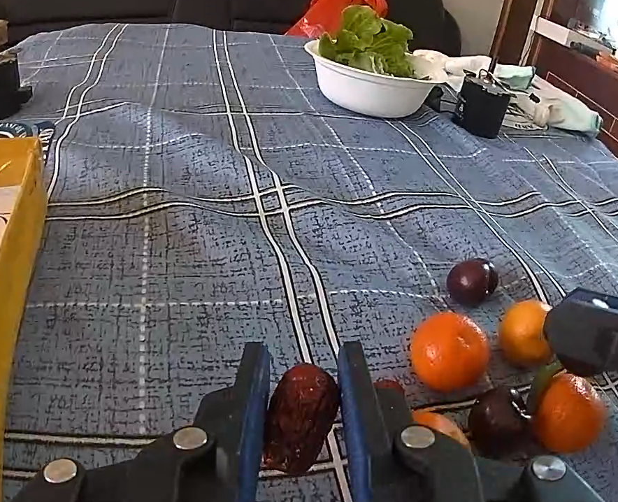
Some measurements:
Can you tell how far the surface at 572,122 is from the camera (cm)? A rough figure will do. 51cm.
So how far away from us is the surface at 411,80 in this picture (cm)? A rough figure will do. 37cm.
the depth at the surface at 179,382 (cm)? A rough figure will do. 17cm.
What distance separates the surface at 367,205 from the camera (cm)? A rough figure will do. 29cm.
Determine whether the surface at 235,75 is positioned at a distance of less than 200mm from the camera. No.
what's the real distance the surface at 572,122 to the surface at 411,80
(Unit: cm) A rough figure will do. 31cm.
